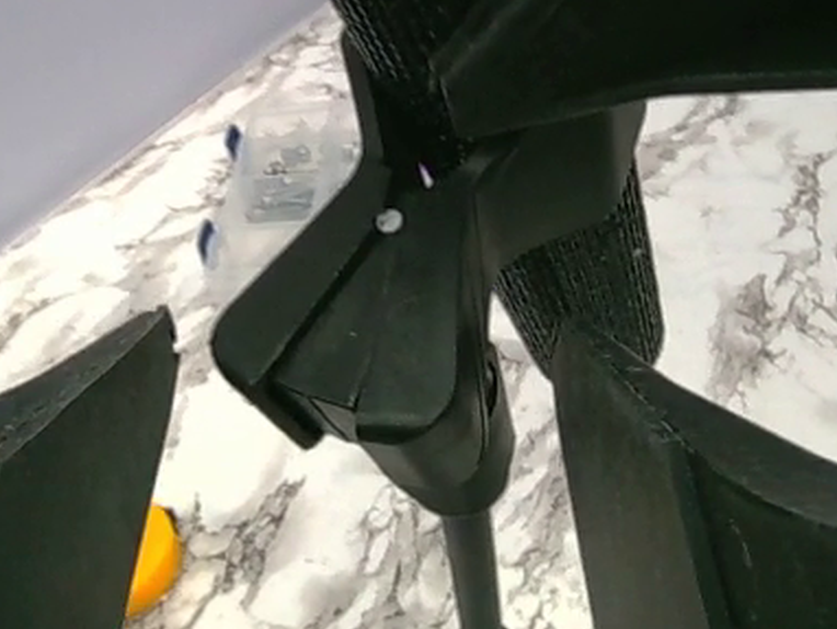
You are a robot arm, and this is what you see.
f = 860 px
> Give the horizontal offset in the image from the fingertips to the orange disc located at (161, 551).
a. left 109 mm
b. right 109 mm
a. left 109 mm
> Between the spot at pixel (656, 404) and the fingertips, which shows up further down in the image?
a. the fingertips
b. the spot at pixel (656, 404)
b. the spot at pixel (656, 404)
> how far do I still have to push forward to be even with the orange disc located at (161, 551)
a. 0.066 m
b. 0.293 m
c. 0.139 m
a. 0.066 m
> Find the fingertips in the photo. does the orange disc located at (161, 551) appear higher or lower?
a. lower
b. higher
a. lower
